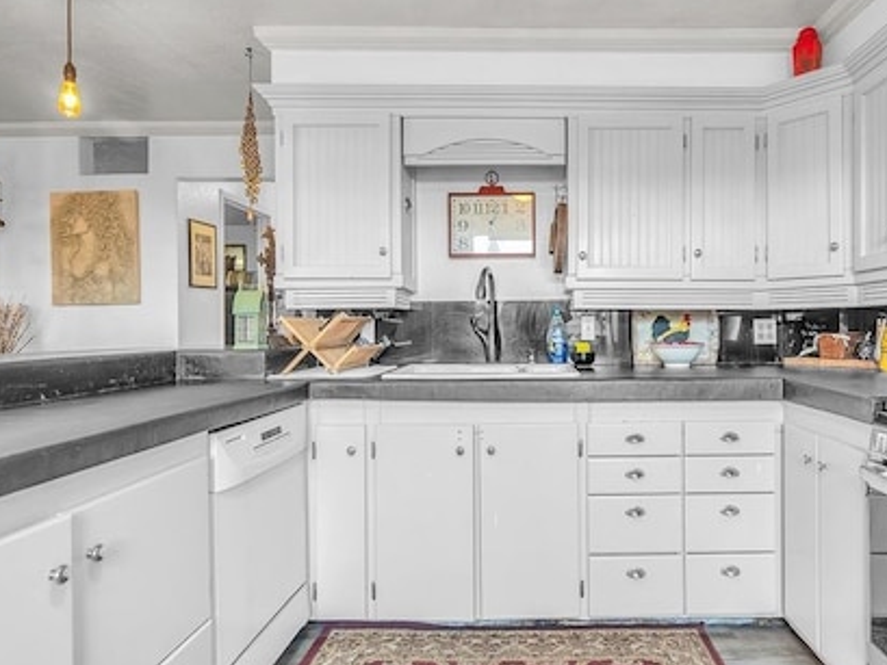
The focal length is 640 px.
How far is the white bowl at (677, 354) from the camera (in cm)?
284.4
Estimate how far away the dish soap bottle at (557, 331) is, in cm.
309.4
